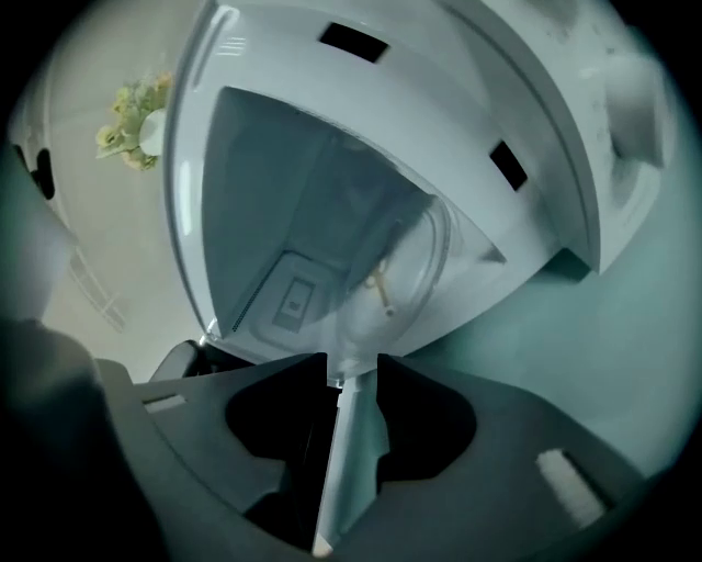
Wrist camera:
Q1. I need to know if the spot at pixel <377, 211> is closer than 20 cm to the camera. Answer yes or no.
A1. No.

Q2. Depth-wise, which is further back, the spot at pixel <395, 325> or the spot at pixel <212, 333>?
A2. spot at pixel <212, 333>

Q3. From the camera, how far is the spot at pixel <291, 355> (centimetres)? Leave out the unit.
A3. 24.1

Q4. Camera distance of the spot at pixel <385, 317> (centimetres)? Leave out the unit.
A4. 18.0

